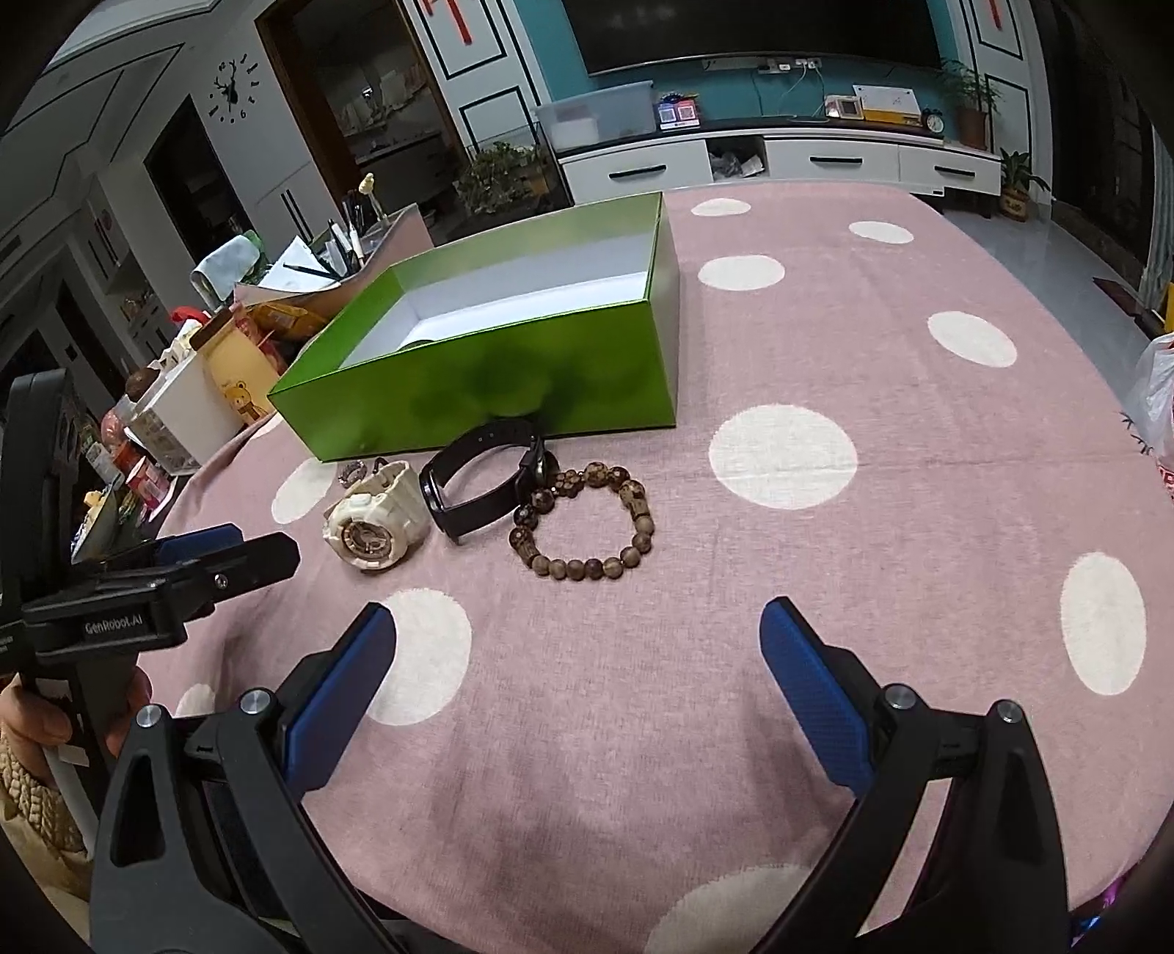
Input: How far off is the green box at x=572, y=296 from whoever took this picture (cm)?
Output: 36.9cm
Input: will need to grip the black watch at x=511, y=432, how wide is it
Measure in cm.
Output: 6.6cm
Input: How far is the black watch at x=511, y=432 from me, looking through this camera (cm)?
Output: 24.9cm
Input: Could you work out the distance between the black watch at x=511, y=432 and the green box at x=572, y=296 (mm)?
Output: 180mm
